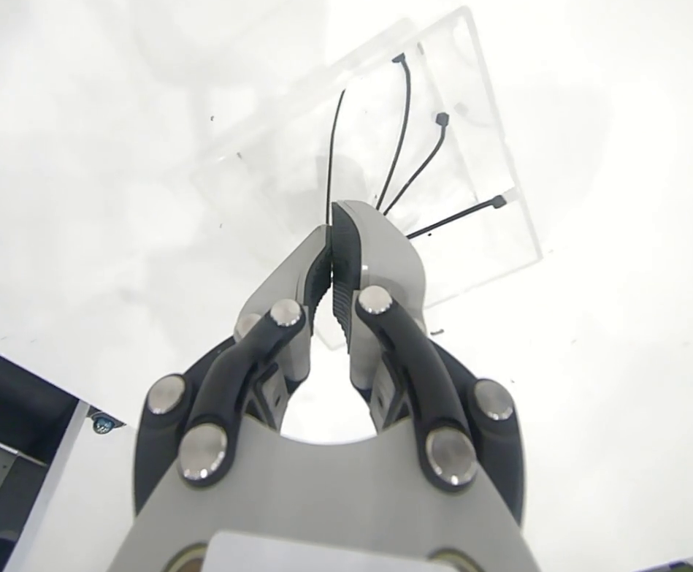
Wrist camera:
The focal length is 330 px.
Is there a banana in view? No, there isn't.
Is it pixel (554, 39) or pixel (579, 530) that's closer to the camera? Pixel (554, 39)
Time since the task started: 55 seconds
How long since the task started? 55 seconds.
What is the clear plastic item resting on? A white surface.
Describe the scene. A grey and black robot gripper reaches over a bright white surface. Beyond its jaws is a clear, flat-looking plastic item with several thin black strips that look like cable ties. Part of a dark object shows at the left edge.
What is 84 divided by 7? 12.
Please tell me the depth of the white table at (17, 80) as seen from the camera. [centimeters] 10 centimetres
